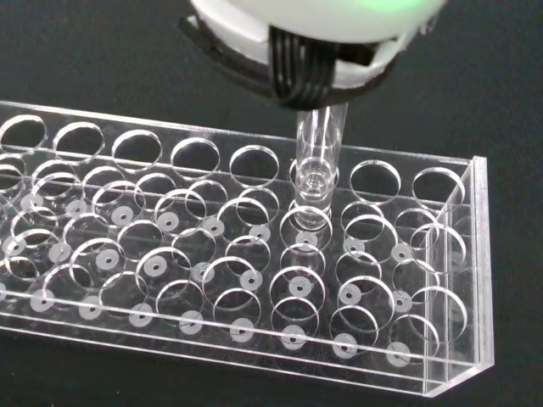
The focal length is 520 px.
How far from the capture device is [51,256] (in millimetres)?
259

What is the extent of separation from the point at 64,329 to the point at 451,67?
0.265 m

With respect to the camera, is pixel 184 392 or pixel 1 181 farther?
pixel 1 181

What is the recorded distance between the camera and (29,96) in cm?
31.4

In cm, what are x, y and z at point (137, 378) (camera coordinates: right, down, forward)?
(-6.2, 7.9, 23.8)

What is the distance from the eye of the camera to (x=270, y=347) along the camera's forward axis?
9.51 inches

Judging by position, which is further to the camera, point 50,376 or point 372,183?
point 372,183

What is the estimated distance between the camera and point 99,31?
13.33 inches

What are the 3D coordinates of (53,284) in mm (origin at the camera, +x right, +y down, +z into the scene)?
(-107, 39, 253)

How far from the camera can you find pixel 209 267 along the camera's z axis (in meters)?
0.256

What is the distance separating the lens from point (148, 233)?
263mm

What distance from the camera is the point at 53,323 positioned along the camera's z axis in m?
0.248

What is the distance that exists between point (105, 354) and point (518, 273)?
0.204 metres

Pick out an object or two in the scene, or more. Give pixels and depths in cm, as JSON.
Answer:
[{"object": "tube", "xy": [317, 153], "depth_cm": 18.9}]

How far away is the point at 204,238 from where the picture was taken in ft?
0.860

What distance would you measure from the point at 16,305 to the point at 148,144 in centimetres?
10.7

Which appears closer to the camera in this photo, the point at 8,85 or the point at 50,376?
the point at 50,376

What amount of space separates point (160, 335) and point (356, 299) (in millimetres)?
95
